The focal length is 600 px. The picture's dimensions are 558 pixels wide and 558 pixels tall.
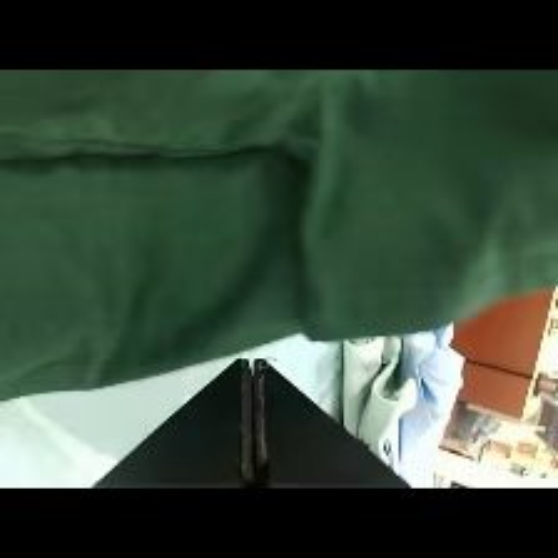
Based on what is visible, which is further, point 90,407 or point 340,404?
point 340,404

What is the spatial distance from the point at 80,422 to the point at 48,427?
1.7cm

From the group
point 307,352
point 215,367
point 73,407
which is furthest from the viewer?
point 307,352

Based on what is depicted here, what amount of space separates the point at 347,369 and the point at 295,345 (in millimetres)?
109

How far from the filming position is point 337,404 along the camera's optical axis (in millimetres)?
541

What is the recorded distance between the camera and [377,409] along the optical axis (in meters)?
0.55

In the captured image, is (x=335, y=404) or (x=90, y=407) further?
(x=335, y=404)

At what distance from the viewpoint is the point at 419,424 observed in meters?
0.62

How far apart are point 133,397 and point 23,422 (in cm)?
6.2

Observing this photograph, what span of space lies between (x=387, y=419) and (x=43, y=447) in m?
0.38

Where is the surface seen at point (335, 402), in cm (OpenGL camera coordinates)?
(6.7, -10.2, -53.4)

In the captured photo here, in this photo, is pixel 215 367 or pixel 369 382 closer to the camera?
pixel 215 367

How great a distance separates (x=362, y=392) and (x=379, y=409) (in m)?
0.02

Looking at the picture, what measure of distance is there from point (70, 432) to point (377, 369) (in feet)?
1.20

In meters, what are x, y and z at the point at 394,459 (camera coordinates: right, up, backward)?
(0.137, -0.175, -0.611)

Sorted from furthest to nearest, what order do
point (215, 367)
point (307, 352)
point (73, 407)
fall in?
point (307, 352)
point (215, 367)
point (73, 407)

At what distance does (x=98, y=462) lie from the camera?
10.50 inches

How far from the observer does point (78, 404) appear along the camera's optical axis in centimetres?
24.8

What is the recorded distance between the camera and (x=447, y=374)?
1.992ft

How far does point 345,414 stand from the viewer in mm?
547

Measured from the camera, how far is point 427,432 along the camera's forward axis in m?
0.62

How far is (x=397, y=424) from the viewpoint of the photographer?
0.59 m

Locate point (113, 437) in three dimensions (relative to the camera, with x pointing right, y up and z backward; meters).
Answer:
(-0.067, -0.068, -0.272)
